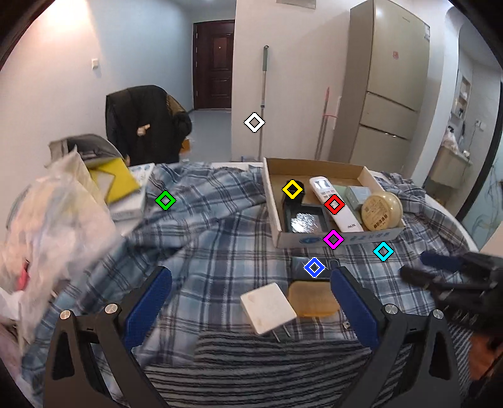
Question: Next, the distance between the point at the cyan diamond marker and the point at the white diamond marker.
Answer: 156.2 cm

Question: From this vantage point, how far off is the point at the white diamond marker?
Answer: 156.4 cm

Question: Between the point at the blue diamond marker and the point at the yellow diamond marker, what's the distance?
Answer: 13.7 cm

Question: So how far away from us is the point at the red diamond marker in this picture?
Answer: 31.0 cm

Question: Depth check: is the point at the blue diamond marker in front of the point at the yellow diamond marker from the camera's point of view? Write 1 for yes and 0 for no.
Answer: 1

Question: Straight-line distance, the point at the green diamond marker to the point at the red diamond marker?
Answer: 28.7 cm

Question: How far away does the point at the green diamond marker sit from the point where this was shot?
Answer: 30.2 cm

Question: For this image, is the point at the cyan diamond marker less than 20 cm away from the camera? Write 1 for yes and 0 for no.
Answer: 0

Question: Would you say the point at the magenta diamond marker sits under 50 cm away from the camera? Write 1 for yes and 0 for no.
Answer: 1

